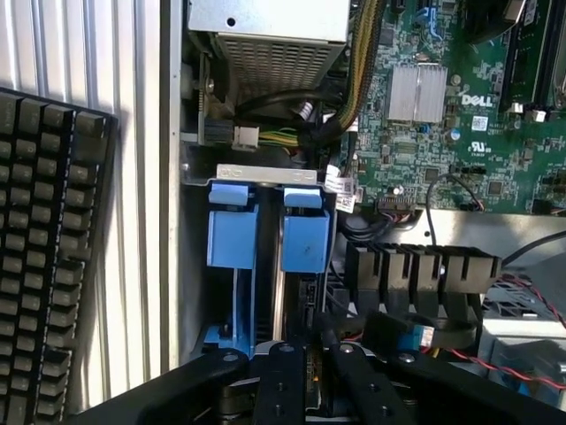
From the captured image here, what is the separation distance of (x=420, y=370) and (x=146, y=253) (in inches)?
11.05

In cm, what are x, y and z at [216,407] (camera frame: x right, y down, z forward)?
(-1.8, 5.2, 9.5)

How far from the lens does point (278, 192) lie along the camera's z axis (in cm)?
17.8

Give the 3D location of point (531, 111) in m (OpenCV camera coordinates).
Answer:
(0.198, -0.084, 0.275)

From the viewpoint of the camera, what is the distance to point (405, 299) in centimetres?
23.5

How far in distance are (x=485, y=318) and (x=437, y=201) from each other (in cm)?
10.6

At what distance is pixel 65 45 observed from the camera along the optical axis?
0.947 feet

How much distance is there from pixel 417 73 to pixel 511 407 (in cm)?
25.9

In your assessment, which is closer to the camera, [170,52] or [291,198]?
[170,52]

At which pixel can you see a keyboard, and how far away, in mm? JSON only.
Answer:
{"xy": [44, 248], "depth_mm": 288}

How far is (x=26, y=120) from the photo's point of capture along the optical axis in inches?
10.42

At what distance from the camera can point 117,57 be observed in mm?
292

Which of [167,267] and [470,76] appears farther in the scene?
[470,76]

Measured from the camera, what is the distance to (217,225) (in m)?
0.158

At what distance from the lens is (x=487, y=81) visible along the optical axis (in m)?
0.286

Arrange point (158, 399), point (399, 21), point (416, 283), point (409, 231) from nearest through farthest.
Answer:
point (158, 399) → point (416, 283) → point (399, 21) → point (409, 231)

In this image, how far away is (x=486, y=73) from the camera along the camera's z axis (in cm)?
28.5

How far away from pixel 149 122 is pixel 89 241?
114 millimetres

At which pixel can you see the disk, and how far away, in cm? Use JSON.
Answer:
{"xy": [304, 243], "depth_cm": 16.1}
